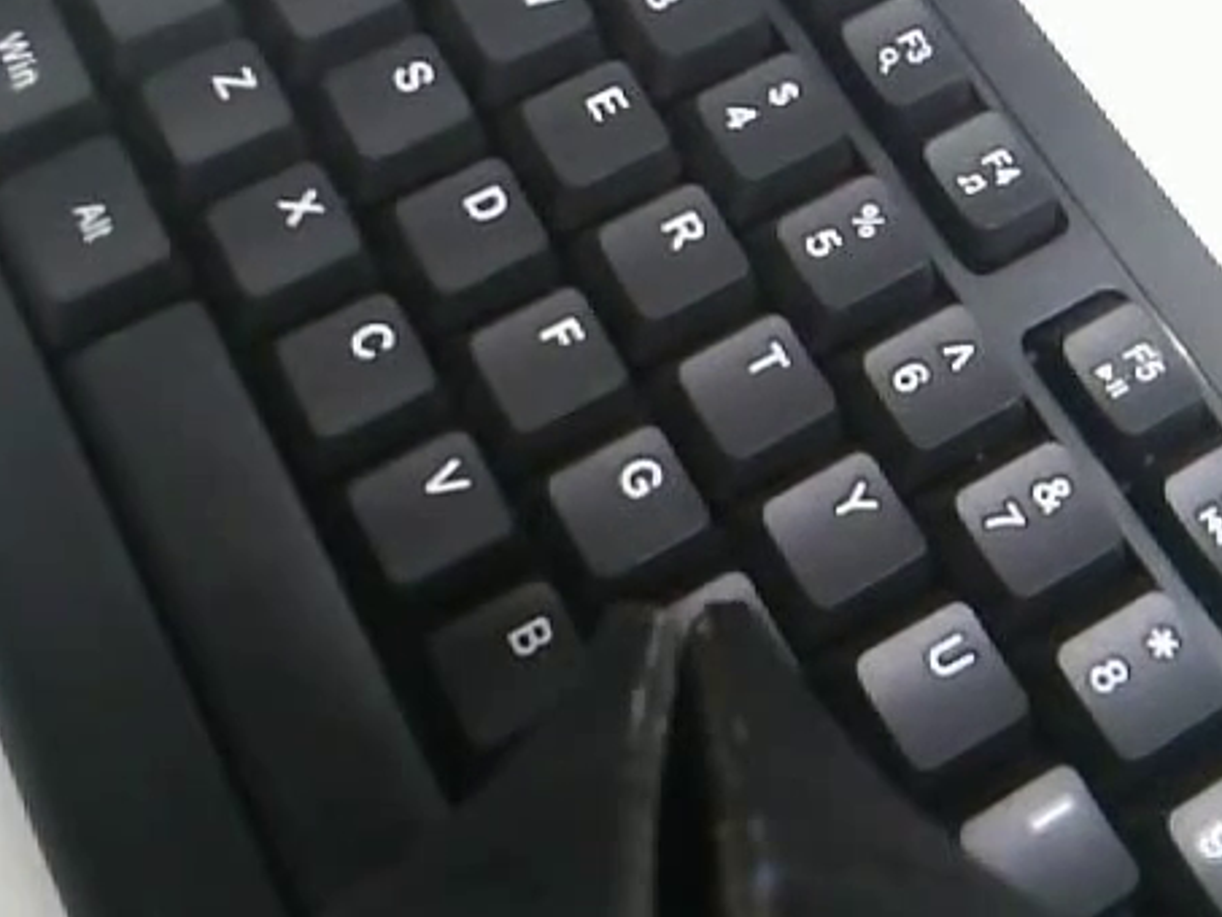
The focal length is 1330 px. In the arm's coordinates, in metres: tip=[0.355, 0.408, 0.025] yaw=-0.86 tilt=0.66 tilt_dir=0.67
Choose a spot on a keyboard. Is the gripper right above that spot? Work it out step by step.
Keyboard: at (435, 230)
Going straight down, the gripper lands at: (666, 777)
Offset right in the image ~ -0.028 m
Offset up in the image ~ 0.061 m
Image right, in the arm's axes = (cos(yaw), sin(yaw)) = (cos(-0.86), sin(-0.86)) = (0.652, -0.758)
Image up, in the arm's axes = (-sin(yaw), cos(yaw)) = (0.758, 0.652)
Move = offset right * image right + offset up * image up = -0.028 * (0.652, -0.758) + 0.061 * (0.758, 0.652) = (0.028, 0.061) m
New position = tip + move = (0.355, 0.408) + (0.028, 0.061) = (0.383, 0.469) m
Length of the move = sqrt(0.028**2 + 0.061**2) = 0.067 m
Lined up (within 0.02 m)? 0.067 >= 0.02, so no
